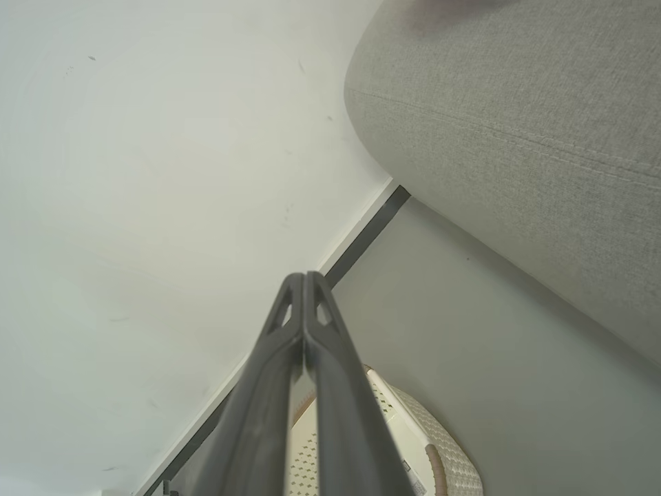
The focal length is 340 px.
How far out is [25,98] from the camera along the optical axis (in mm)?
462

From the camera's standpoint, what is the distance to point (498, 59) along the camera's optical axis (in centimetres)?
24.2

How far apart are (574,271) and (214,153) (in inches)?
20.89

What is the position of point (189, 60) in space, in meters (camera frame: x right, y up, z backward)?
(-0.211, 0.278, -0.511)

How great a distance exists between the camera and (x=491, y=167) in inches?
9.98

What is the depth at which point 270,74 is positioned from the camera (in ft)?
1.817

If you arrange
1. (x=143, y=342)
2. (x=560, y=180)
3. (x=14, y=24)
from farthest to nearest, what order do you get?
(x=143, y=342)
(x=14, y=24)
(x=560, y=180)

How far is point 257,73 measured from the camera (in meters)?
0.547

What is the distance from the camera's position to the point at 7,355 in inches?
23.80

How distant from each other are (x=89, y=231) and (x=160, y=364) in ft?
1.091

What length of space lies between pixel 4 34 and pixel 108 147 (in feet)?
0.586

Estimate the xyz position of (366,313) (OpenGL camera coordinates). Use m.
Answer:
(0.072, -0.133, -0.673)

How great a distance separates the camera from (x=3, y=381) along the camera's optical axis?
24.53 inches

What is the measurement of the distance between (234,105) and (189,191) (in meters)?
0.163

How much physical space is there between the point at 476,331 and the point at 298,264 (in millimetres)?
373

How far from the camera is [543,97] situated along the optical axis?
0.208 meters

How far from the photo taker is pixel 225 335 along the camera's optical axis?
2.444 ft

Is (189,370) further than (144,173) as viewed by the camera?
Yes

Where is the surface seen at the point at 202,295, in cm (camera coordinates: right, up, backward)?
(-26.5, -9.9, -68.4)

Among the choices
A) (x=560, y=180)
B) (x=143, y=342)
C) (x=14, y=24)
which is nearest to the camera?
(x=560, y=180)

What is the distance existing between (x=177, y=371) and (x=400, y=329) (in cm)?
52.0

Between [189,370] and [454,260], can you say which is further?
[189,370]
